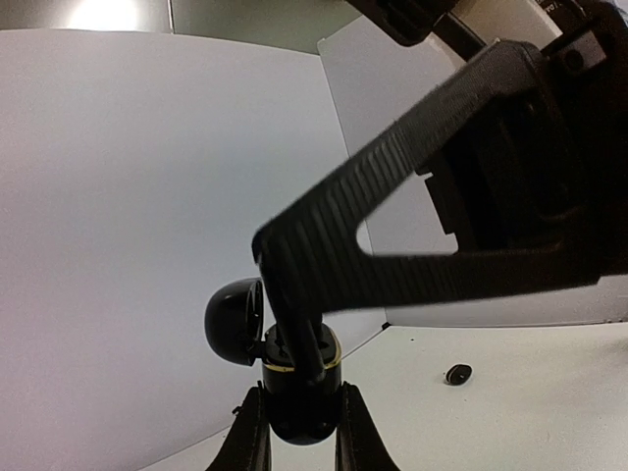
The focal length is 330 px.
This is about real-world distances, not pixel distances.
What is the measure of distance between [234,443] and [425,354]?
2.561ft

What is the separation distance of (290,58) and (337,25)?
1.276ft

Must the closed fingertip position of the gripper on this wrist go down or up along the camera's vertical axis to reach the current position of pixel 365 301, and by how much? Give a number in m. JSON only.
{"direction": "up", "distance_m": 0.040}

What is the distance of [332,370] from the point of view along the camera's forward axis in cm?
8.5

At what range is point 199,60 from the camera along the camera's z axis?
0.707 m

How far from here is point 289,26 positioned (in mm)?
1018

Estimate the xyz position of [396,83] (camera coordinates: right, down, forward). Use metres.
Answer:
(0.252, -0.399, 0.834)

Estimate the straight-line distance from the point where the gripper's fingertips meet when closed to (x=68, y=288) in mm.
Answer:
564

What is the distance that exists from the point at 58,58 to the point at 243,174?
0.498m

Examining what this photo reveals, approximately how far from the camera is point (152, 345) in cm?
56.2

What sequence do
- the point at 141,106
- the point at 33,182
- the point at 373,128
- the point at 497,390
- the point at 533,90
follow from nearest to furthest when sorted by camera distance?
the point at 533,90, the point at 33,182, the point at 497,390, the point at 141,106, the point at 373,128

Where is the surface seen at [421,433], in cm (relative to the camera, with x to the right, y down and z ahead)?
(19.0, 33.2, 45.2)

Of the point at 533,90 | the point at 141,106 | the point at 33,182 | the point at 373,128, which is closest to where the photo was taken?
the point at 533,90

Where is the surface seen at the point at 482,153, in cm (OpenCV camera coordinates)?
(4.6, -2.0, 7.7)

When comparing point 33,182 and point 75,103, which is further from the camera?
point 75,103

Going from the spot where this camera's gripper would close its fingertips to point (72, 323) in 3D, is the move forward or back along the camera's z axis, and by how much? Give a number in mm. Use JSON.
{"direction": "forward", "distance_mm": 377}

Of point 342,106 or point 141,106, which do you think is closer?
point 141,106

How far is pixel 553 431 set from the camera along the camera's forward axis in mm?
327

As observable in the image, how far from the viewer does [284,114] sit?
85.7 centimetres

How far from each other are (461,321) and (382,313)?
0.267 meters

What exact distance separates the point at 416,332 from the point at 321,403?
2.934 feet

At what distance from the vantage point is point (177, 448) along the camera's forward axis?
0.544m

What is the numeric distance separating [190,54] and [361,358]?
0.872 m

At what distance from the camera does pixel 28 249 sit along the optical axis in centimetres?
43.6

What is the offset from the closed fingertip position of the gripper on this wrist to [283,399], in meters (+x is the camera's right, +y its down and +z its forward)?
(-0.006, -0.006, -0.009)

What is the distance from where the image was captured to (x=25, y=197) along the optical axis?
438mm
